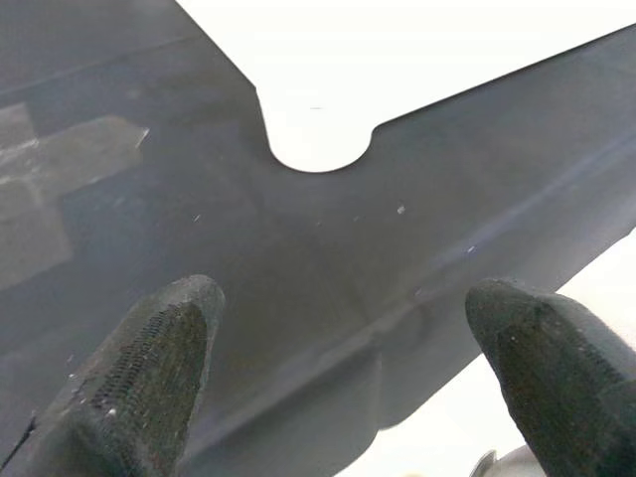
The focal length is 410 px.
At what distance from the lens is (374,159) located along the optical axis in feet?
0.766

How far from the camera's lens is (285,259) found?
19.2 cm

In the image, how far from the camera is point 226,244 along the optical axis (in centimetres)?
19.6

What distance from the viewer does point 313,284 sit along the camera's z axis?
7.32 inches

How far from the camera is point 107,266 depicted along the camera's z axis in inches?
7.41

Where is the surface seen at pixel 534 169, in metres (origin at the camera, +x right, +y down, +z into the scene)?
(0.125, -0.039, 0.235)

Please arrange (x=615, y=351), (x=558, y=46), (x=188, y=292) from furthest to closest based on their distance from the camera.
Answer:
1. (x=558, y=46)
2. (x=188, y=292)
3. (x=615, y=351)

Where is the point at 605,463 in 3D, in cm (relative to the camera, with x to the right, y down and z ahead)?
(4.3, 3.5, 6.1)

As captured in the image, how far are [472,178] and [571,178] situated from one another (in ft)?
0.200

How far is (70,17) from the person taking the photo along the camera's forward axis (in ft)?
1.143

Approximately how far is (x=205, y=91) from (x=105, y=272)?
5.68 inches

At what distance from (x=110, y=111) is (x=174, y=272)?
0.141 metres

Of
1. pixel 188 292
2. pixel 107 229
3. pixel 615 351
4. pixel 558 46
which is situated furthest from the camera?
pixel 558 46

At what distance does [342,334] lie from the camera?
0.175 m

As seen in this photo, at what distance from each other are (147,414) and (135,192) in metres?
0.177

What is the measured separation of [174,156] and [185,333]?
180 mm

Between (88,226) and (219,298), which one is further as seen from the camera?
(88,226)

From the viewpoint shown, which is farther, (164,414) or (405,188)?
(405,188)

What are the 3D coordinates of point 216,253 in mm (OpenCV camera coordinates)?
(-49, 8, 192)

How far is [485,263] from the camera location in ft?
0.679

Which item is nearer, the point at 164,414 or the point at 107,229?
the point at 164,414

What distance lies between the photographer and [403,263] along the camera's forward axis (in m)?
0.195
